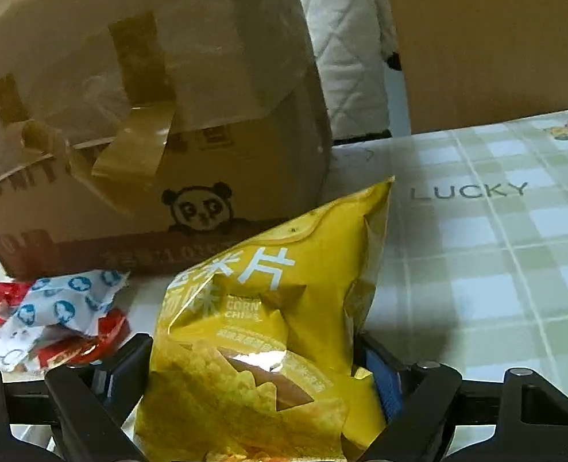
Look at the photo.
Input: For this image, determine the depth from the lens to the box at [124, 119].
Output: Around 24 centimeters.
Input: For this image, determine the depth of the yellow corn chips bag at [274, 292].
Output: Around 12 centimeters.
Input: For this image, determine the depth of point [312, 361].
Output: Around 11 centimeters.
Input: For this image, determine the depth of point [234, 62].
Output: Around 22 centimeters.
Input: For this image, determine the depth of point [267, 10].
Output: Around 24 centimeters.
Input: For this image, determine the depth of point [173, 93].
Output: Around 23 centimeters.
